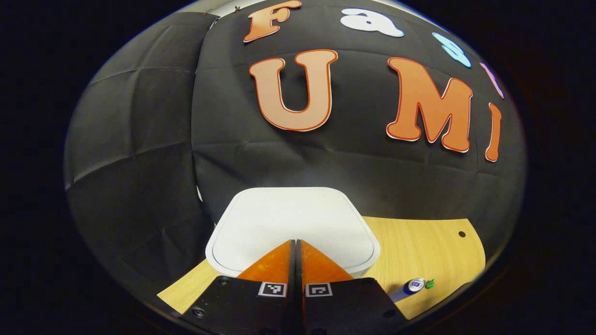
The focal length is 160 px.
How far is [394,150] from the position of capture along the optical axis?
0.46m

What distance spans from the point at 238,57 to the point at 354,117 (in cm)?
58.7

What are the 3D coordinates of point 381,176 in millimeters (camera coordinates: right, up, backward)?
(314, -38, -522)

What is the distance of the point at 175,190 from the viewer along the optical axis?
0.54 metres

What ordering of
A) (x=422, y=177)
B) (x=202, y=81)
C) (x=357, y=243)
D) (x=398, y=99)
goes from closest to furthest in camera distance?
(x=357, y=243), (x=398, y=99), (x=422, y=177), (x=202, y=81)

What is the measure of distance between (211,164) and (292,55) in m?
0.66

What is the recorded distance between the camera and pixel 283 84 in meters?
0.50

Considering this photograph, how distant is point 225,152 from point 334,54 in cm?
63.5

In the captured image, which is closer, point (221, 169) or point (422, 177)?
point (422, 177)

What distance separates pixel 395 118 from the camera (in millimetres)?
411

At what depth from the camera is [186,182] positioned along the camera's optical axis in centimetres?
60.9

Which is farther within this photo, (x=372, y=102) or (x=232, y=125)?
(x=232, y=125)

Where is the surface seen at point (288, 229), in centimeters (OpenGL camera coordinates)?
(-1.2, -9.2, -18.6)

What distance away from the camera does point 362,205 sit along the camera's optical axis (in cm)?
61.2

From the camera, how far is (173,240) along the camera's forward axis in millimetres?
479

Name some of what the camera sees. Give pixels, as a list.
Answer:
- pop can (413, 285)

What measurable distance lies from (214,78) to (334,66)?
0.53m

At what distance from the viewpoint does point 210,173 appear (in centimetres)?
69.4
